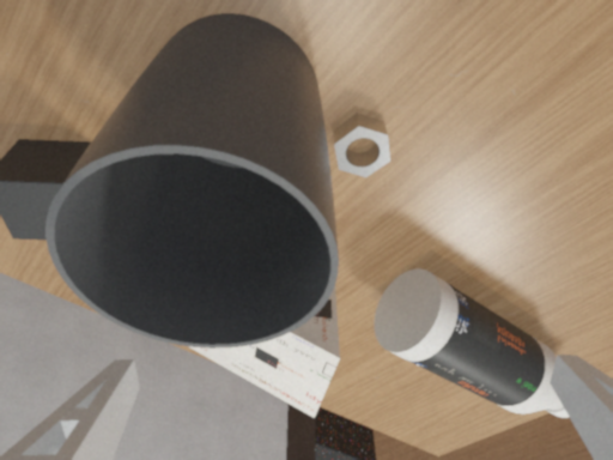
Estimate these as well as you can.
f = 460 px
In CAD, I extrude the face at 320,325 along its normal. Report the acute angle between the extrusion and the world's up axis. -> approx. 90°
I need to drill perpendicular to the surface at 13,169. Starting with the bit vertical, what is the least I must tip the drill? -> approx. 90°
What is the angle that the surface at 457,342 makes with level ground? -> approx. 35°
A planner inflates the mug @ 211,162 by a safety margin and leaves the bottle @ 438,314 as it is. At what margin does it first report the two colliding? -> approx. 11.1 centimeters
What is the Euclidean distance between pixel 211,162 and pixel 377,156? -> approx. 8.6 centimeters
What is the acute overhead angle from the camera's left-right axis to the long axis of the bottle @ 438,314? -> approx. 38°
